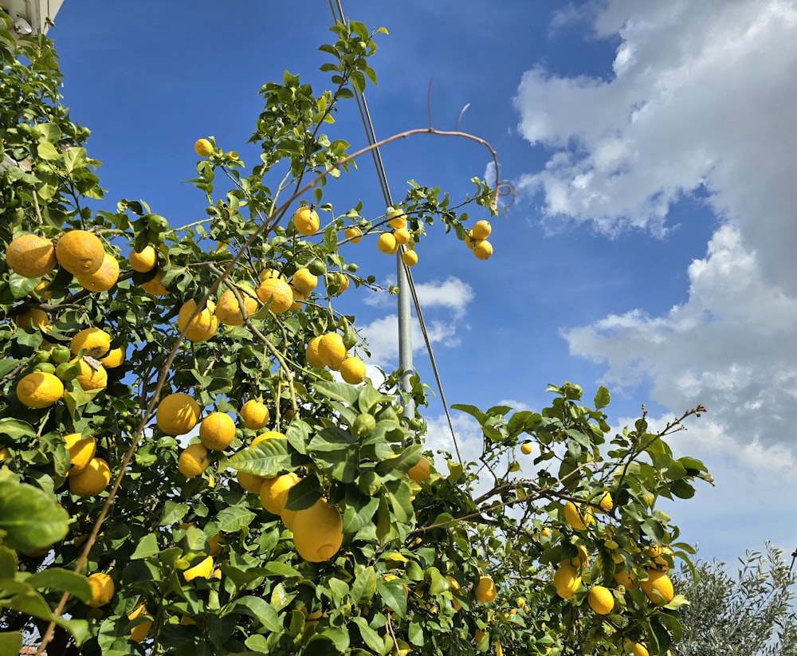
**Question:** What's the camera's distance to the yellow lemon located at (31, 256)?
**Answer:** I'd say 105.5 centimetres.

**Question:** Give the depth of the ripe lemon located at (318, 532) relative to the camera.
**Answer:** Somewhere near 85.3 centimetres.

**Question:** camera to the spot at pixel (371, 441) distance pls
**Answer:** I'd say 81.9 centimetres.

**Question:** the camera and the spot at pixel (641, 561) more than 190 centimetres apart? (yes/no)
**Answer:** no

